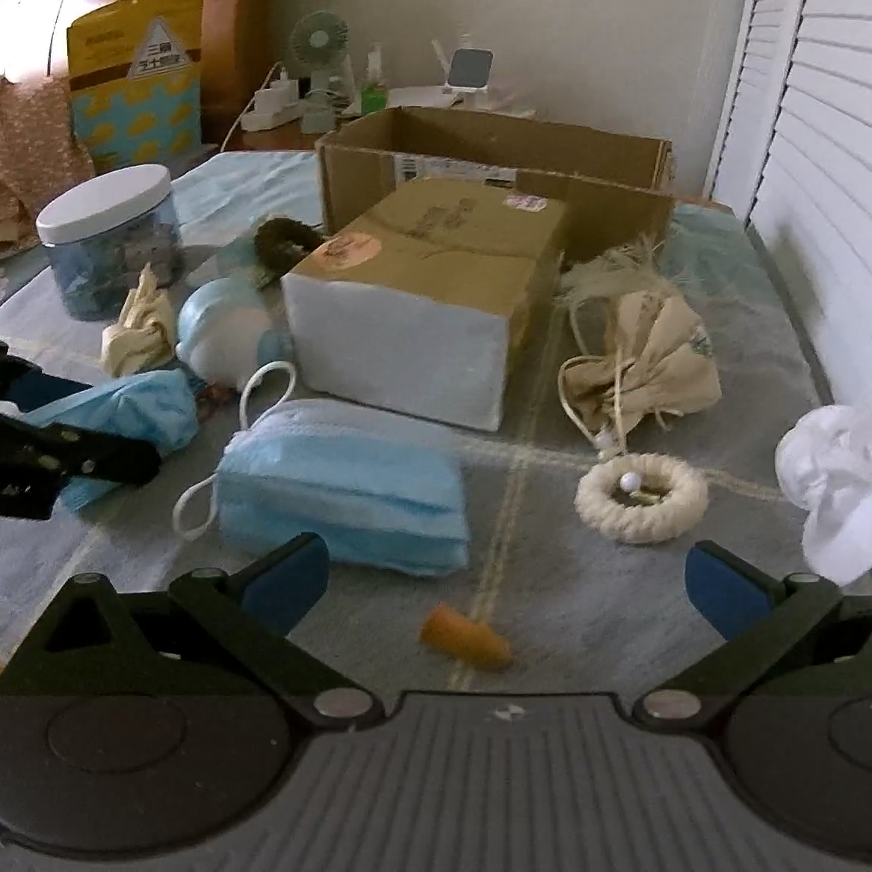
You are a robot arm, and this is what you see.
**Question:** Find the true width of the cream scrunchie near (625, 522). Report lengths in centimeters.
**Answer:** About 4.8 cm

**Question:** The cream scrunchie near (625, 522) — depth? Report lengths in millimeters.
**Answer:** About 183 mm

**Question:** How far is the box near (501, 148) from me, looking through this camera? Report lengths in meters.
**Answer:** About 0.408 m

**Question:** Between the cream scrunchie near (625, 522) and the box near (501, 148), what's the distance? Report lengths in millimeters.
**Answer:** About 338 mm

